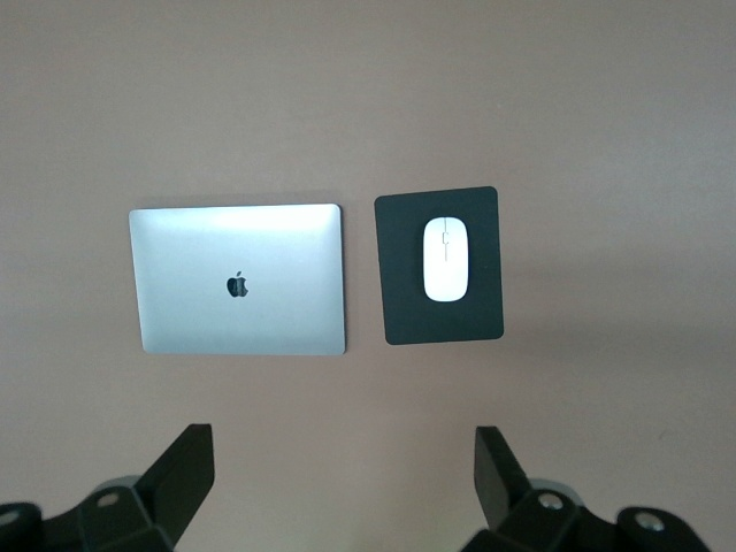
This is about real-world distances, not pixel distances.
The distance from the spot at <672, 145> to the spot at <587, 251> is 16.7 cm.
The distance from the camera to the spot at <139, 100> is 61.5 cm.
Looking at the spot at <46, 503> and the spot at <418, 282>, the camera sits closer to the spot at <418, 282>.
From the lens, the spot at <642, 177> is about 57.4 cm away.
Measured from the camera, the spot at <504, 17> is 55.9 cm away.
The distance between the lens and the spot at <587, 251> is 59.4 cm.
